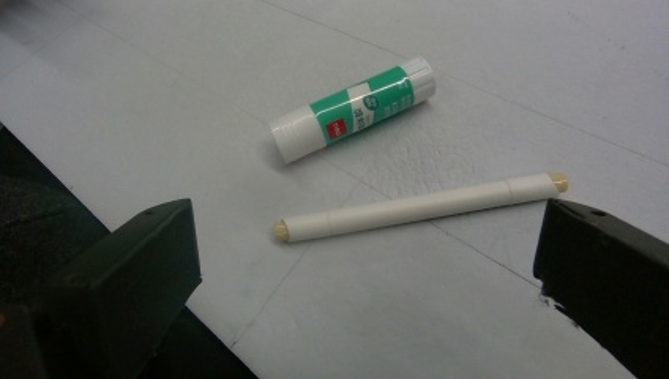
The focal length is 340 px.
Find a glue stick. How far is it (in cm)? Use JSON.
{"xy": [354, 109], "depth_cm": 19.0}
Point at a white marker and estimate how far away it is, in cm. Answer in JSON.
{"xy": [418, 209], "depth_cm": 17.4}
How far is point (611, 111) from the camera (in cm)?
19.3
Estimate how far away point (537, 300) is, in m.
0.16
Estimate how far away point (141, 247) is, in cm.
6.7
